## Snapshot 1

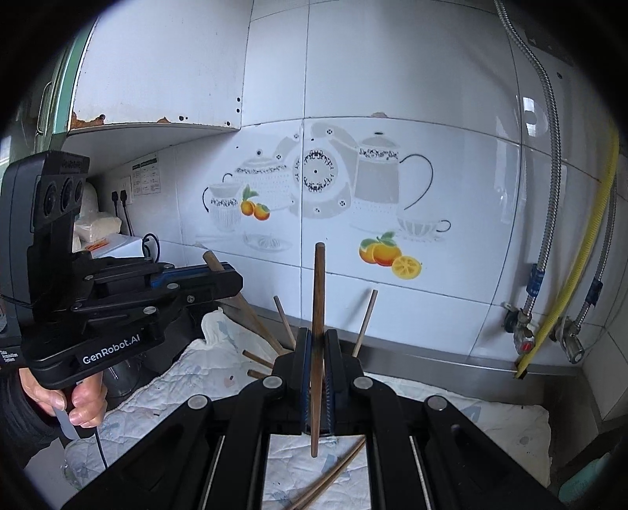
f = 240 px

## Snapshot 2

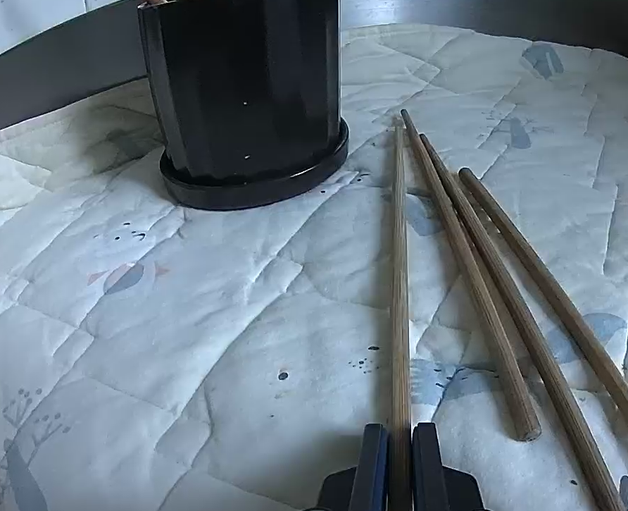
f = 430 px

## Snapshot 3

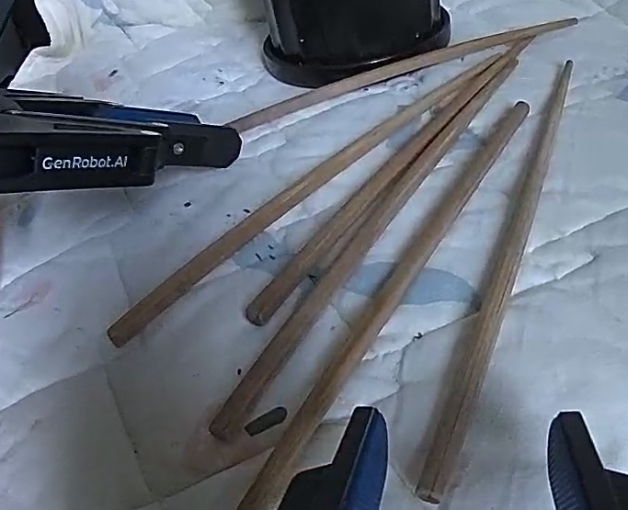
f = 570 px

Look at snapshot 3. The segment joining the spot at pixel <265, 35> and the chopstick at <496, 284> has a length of 28.4cm.
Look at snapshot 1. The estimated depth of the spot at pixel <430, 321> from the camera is 36.3cm.
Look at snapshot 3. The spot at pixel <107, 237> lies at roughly 24.8cm from the camera.
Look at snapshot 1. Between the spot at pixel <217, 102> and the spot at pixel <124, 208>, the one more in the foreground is the spot at pixel <217, 102>.
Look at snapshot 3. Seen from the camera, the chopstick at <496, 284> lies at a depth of 17.0cm.
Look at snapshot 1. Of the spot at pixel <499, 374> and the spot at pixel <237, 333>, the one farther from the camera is the spot at pixel <237, 333>.
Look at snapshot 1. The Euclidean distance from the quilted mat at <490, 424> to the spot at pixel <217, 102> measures 73.7cm.
